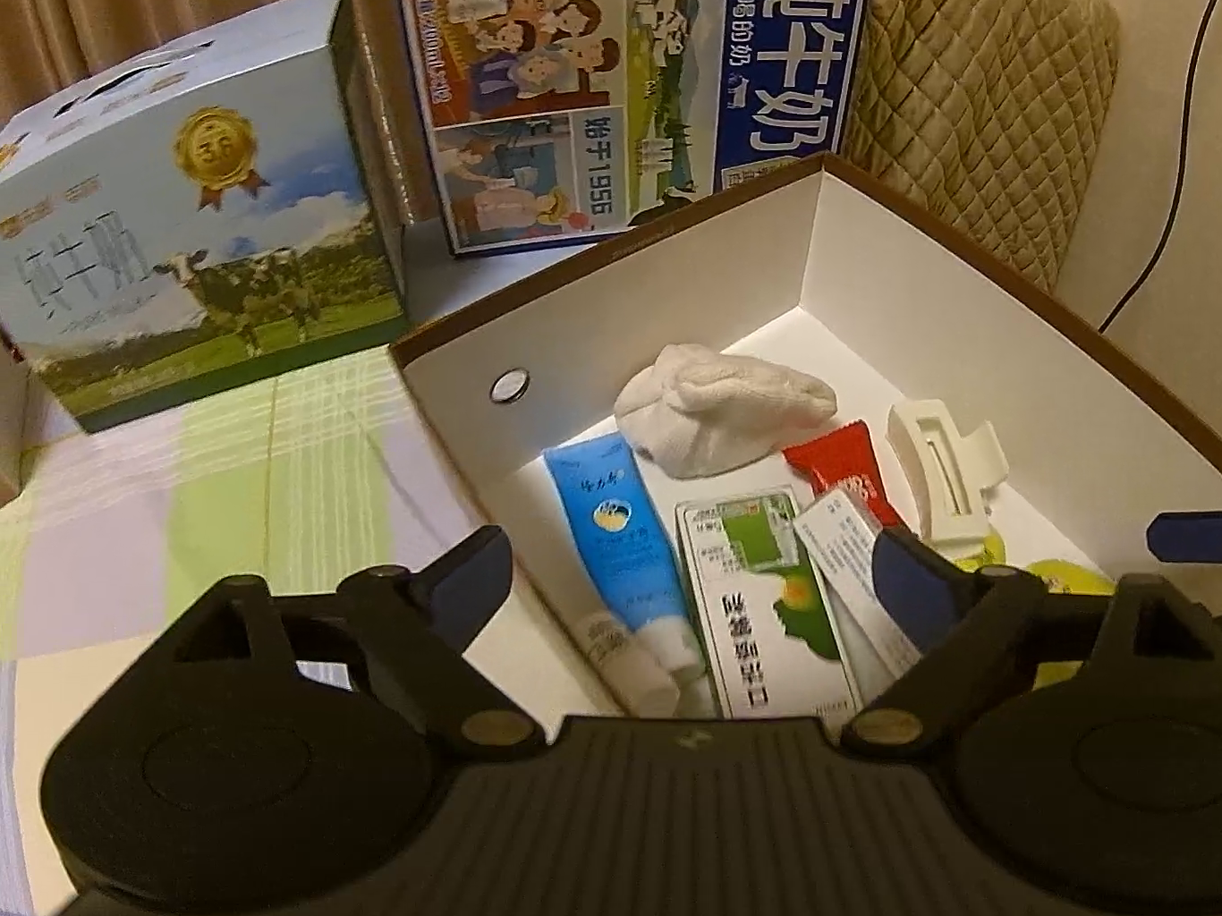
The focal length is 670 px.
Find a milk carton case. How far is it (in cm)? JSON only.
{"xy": [614, 60], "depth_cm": 35.3}
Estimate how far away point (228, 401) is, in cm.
35.0
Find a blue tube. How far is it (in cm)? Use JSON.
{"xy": [619, 536], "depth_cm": 30.0}
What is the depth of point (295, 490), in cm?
31.5
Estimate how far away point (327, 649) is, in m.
0.082
